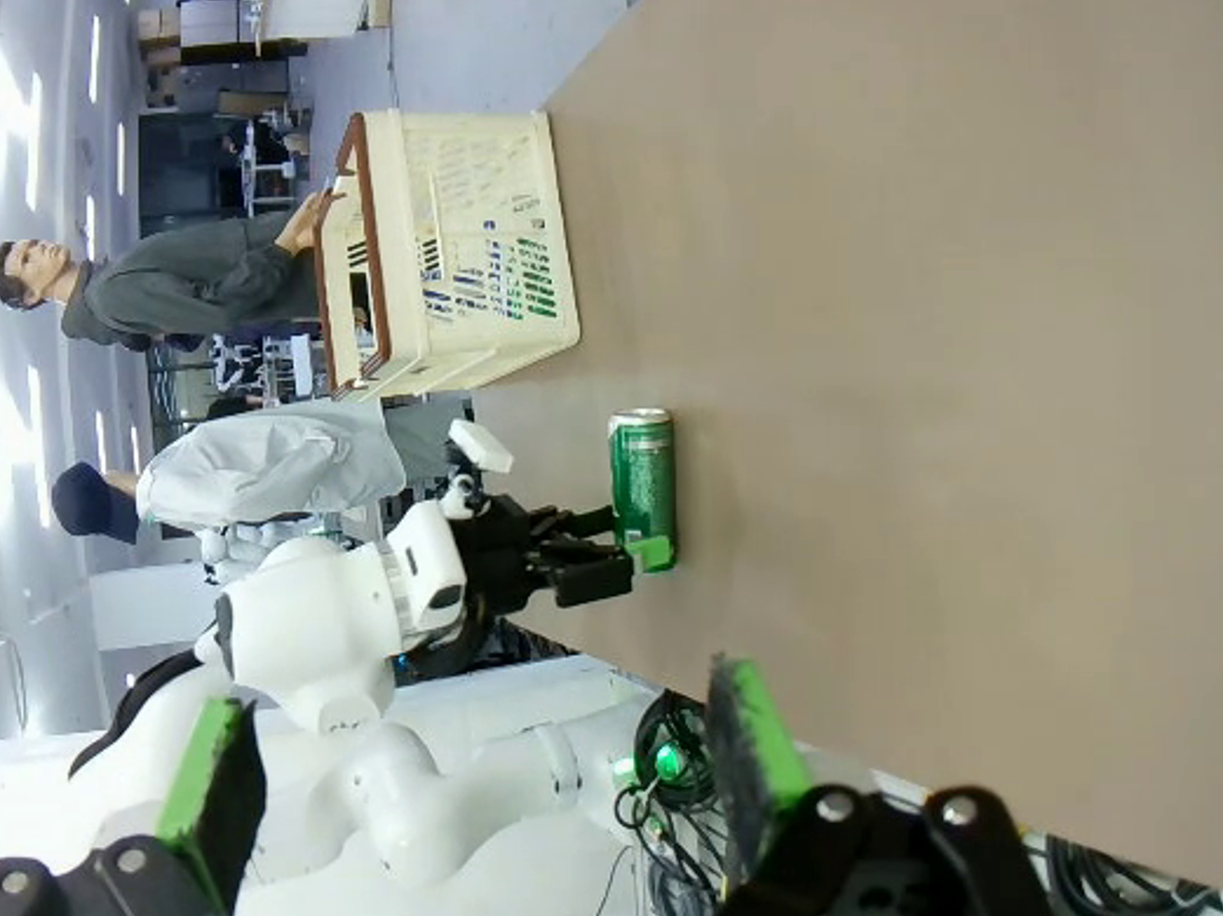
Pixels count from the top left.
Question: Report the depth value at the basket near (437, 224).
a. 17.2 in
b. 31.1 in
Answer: b

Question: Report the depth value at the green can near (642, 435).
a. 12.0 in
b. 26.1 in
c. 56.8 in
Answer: b

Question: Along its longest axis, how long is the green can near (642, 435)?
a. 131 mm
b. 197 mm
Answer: a

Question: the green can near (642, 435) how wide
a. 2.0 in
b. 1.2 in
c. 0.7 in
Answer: a

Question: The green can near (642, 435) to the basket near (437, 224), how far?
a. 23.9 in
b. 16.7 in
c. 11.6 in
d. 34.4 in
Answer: c

